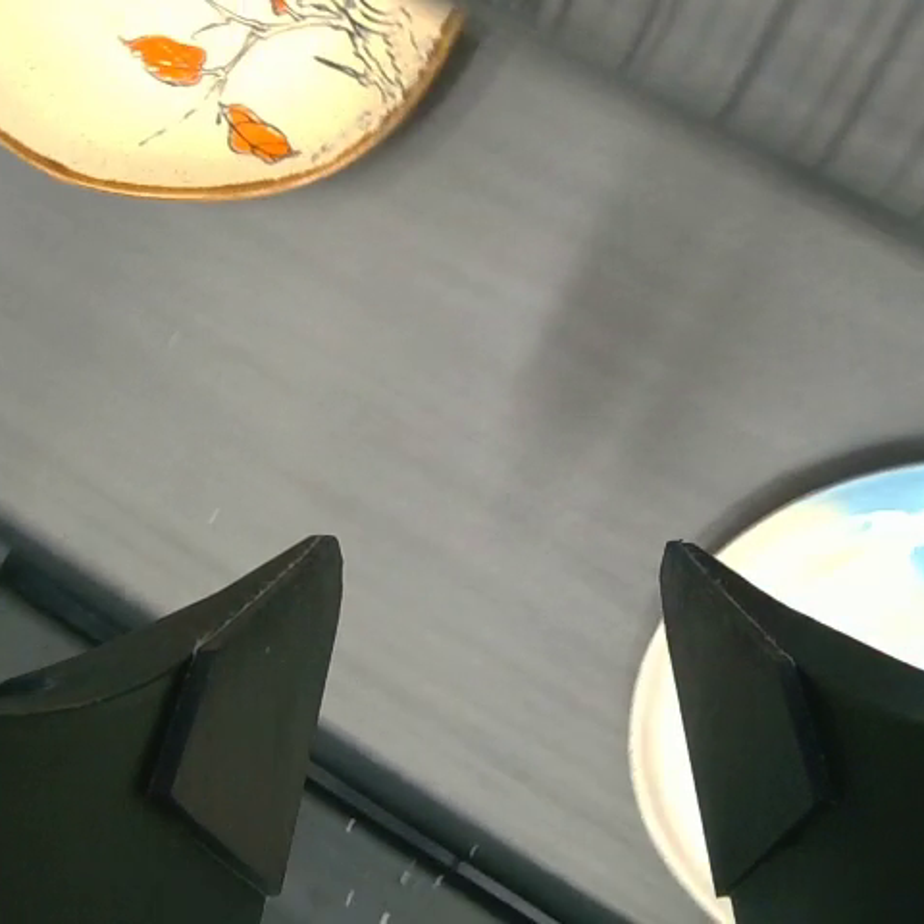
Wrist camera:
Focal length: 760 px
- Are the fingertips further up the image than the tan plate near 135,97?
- No.
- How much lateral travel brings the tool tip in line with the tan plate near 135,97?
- 12.4cm left.
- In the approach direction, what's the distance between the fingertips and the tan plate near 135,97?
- Around 16.9cm.
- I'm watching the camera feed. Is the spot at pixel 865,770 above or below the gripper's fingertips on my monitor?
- Below.
